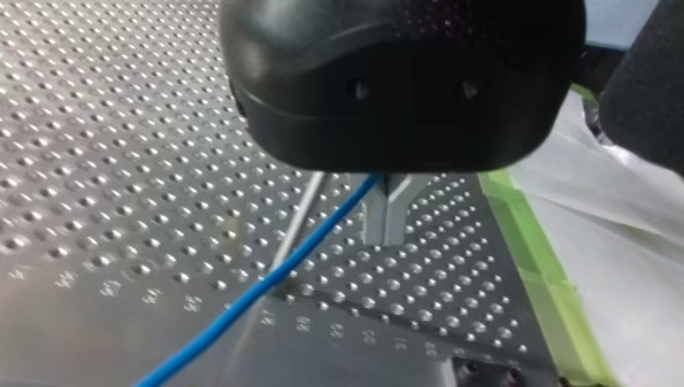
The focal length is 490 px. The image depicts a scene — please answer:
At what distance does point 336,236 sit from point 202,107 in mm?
155

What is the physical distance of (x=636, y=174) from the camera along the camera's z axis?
719mm

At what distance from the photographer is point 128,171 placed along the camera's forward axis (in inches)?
12.01

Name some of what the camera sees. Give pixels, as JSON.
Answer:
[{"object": "blue cable", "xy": [266, 286]}]

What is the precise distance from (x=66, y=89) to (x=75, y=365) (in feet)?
0.704

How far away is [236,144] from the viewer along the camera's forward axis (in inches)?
14.52

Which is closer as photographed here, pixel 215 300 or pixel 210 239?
pixel 215 300

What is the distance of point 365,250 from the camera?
335 mm

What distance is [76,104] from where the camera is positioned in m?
0.334

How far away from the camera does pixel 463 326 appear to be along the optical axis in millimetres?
317

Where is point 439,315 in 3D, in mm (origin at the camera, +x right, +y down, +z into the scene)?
(59, 69, 316)

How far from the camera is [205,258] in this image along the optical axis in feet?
0.912

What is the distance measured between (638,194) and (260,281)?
1.837 feet

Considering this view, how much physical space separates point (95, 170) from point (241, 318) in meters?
0.131

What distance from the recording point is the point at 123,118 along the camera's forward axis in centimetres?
34.1

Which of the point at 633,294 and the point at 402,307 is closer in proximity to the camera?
the point at 402,307

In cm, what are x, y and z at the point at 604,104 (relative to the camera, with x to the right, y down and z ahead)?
(40.6, -16.6, 77.9)

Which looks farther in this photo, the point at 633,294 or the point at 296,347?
the point at 633,294
